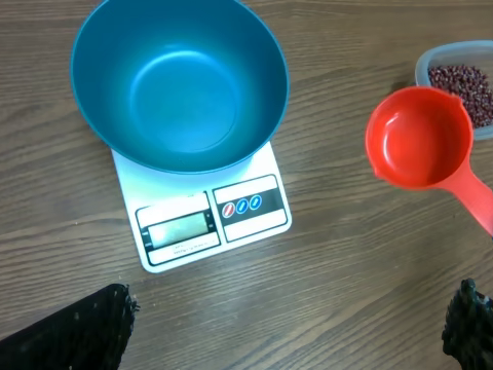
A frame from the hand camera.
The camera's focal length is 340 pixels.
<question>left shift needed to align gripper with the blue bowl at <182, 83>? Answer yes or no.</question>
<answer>yes</answer>
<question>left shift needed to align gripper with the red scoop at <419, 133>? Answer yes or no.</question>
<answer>no</answer>
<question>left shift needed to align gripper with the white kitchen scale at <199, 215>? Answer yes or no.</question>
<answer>yes</answer>
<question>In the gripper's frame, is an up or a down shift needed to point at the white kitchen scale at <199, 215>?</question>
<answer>down</answer>
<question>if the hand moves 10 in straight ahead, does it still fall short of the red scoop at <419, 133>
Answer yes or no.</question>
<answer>no</answer>
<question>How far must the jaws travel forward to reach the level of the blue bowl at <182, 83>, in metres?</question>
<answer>0.270 m</answer>
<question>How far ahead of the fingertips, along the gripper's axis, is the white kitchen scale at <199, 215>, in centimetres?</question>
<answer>21.0 cm</answer>
